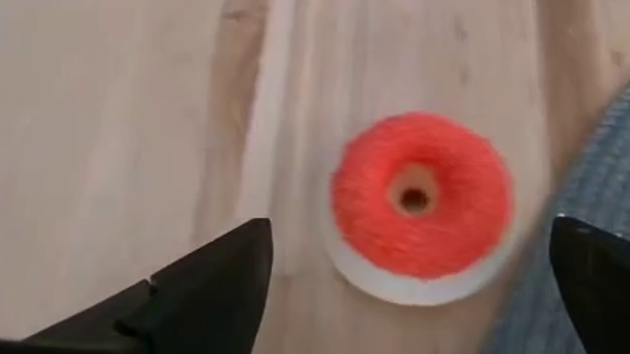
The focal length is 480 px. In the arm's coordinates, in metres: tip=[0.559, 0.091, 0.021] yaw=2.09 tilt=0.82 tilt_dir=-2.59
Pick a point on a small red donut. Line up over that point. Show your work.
Small red donut: pixel (420, 206)
Spot straight below the gripper: (415, 236)
Error right in the image ~ 0.002 m
Error up in the image ~ 0.009 m
Image right, in the arm's axes = (cos(yaw), sin(yaw)) = (cos(2.09), sin(2.09)) = (-0.496, 0.868)
Image up, in the arm's axes = (-sin(yaw), cos(yaw)) = (-0.868, -0.496)
Move = error right * image right + error up * image up = 0.002 * (-0.496, 0.868) + 0.009 * (-0.868, -0.496) = (-0.009, -0.003) m
Goal = tip + move = (0.559, 0.091) + (-0.009, -0.003) = (0.550, 0.088) m
Distance to move = sqrt((-0.009)**2 + (-0.003)**2) = 0.009 m
Lined up already (within 0.02 m)? 0.009 < 0.02, so yes
